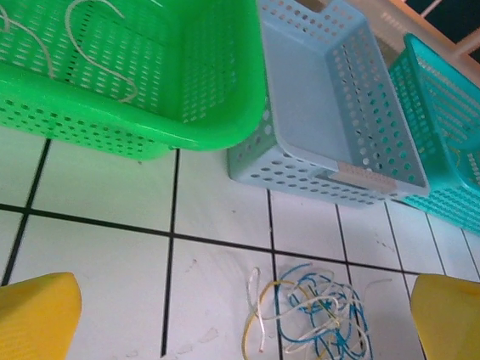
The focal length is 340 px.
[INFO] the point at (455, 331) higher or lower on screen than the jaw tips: Lower.
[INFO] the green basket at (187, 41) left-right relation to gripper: Left.
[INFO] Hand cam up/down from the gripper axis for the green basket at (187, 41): Up.
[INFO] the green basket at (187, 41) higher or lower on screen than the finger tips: Higher.
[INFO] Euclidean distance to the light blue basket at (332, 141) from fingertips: 37 cm.
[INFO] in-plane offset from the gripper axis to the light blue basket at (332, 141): Right 12 cm and down 9 cm.
